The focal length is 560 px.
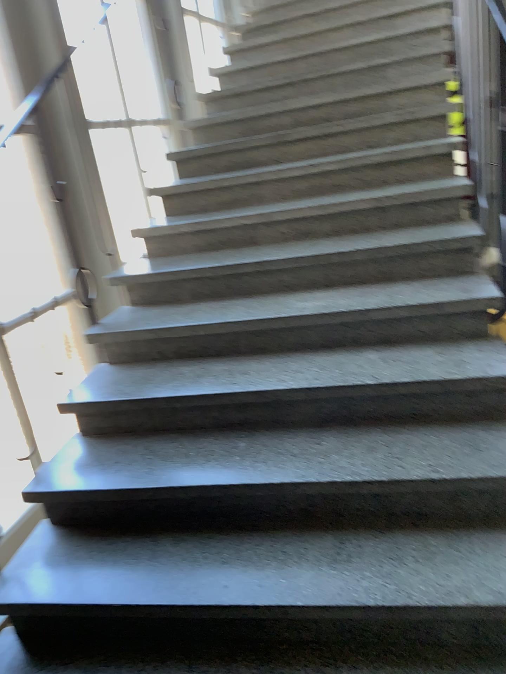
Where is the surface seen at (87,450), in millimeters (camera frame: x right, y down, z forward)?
(-589, 432, 2012)

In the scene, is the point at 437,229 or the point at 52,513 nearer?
the point at 52,513

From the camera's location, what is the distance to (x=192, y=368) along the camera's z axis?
2188mm

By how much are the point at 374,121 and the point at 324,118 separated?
317mm

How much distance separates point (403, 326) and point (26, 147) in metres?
2.08

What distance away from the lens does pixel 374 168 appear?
2754 millimetres

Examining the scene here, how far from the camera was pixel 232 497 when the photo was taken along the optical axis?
5.78 feet

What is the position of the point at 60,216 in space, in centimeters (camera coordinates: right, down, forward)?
(-100, -59, 294)

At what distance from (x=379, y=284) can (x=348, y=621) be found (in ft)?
4.15

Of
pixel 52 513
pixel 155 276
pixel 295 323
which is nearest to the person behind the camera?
pixel 52 513

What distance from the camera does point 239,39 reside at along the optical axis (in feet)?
13.5

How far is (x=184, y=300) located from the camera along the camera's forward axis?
8.32ft

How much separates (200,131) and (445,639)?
10.0ft

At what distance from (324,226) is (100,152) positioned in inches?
45.4

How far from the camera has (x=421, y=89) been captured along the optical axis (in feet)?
10.1

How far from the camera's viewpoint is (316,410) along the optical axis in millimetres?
1915

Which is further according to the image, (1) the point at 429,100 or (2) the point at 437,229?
(1) the point at 429,100

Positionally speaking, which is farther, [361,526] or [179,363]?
[179,363]

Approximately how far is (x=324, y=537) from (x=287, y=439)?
35 cm

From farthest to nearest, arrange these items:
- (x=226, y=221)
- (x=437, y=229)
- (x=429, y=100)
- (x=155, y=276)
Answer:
1. (x=429, y=100)
2. (x=226, y=221)
3. (x=155, y=276)
4. (x=437, y=229)

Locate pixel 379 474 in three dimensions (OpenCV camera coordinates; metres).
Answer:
(0.37, 0.41, 1.62)

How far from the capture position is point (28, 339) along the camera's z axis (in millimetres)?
2600

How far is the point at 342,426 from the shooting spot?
190 centimetres
